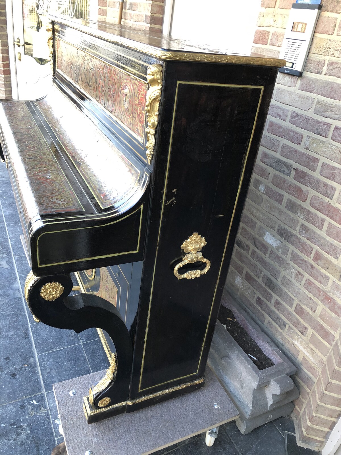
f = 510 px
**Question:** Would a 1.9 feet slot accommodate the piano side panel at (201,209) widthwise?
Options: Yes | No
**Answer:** Yes

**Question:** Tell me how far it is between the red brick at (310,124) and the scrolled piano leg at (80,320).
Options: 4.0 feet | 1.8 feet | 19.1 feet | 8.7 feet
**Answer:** 4.0 feet

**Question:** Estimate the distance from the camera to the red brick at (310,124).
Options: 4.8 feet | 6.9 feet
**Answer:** 6.9 feet

